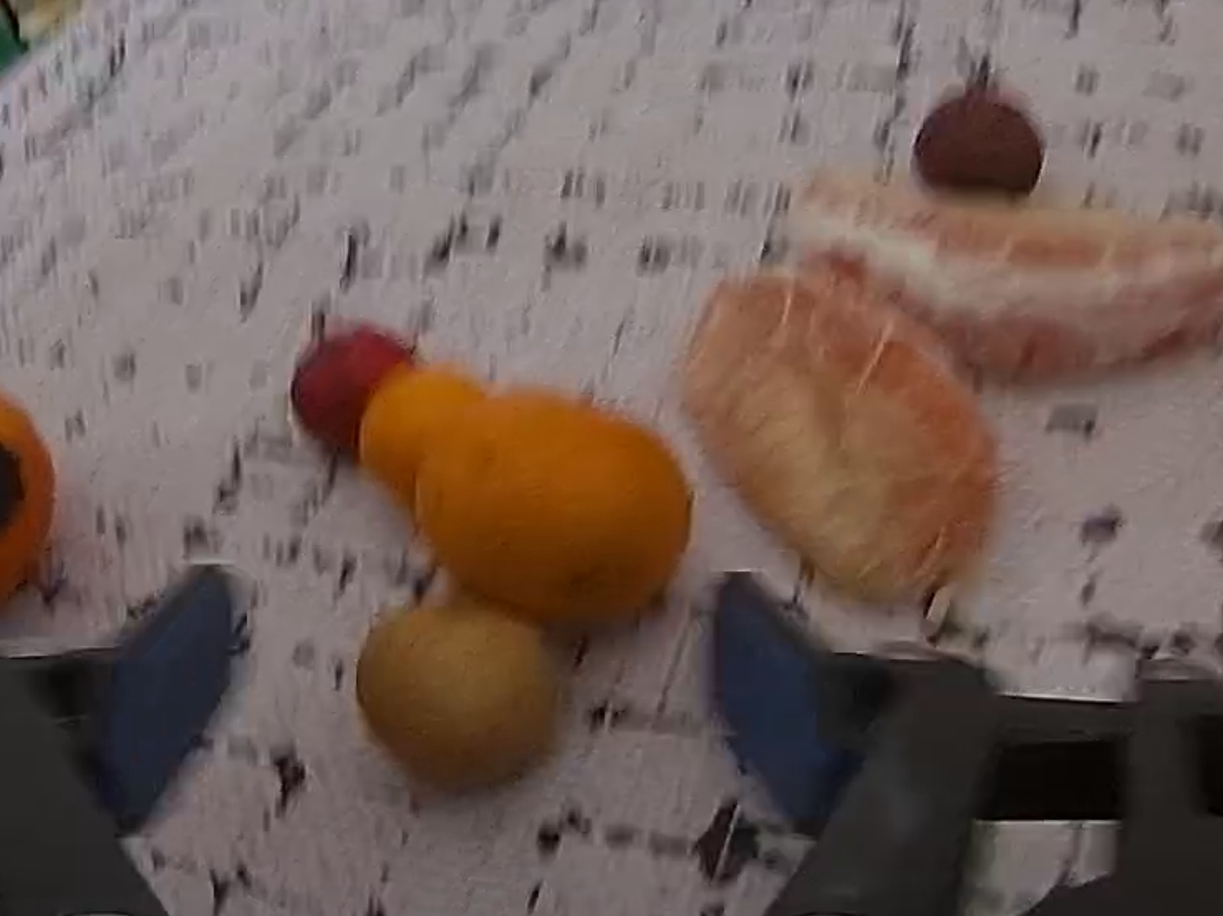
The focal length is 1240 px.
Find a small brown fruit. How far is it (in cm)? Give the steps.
Position in the image: (459, 689)
Endpoints: (357, 695), (562, 695)
Size in the image = 562 - 357 = 205 px
Real size ≈ 2.8 cm
Depth = focal length * real size / size in the image = 1240 * 2.8 / 205 = 16.9 cm
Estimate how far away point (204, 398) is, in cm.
25.4
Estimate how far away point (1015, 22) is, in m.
0.277
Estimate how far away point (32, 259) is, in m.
0.320
